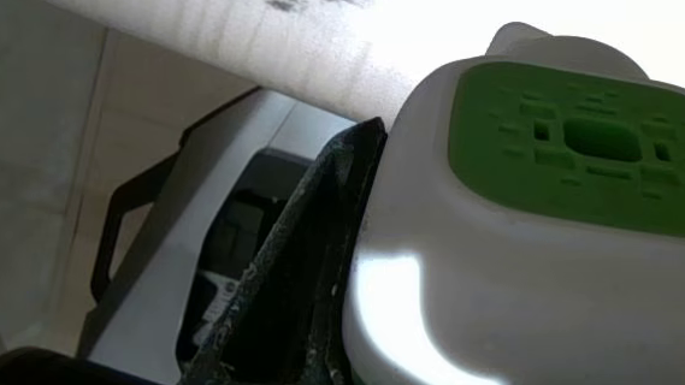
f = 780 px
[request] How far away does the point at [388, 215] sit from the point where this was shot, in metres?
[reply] ~0.081 metres
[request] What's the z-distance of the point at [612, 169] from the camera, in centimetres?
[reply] ~8.2 centimetres
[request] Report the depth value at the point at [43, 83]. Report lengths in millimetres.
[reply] ~1311 millimetres
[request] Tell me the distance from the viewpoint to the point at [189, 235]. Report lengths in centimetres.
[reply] ~98.9 centimetres
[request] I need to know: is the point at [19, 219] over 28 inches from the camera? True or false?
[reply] true
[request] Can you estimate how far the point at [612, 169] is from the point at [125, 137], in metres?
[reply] ~1.256 metres
